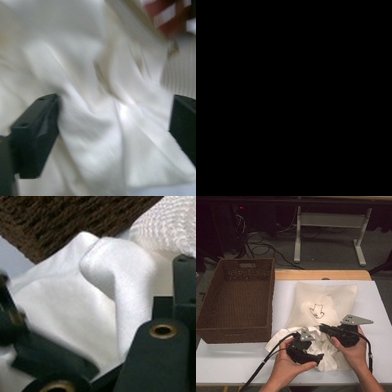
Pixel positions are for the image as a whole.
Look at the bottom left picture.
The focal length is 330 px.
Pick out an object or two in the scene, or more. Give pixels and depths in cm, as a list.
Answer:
- garment [113,274]: 13.9 cm

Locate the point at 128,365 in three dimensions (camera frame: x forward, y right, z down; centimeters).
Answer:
(6.3, 0.6, 1.3)

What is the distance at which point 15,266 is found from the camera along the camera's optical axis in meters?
0.35

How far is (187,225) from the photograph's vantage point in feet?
0.51

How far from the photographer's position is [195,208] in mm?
161

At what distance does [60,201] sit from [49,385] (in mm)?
226

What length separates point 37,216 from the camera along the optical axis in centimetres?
26.7

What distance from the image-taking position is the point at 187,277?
0.09 meters

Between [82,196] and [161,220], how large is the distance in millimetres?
133

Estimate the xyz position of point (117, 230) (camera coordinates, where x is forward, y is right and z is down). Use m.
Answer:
(0.307, 0.019, -0.059)

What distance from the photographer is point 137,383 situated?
59mm

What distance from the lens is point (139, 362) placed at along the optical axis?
0.06 m

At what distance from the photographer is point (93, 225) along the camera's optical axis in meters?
0.29

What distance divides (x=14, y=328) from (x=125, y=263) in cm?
5.4
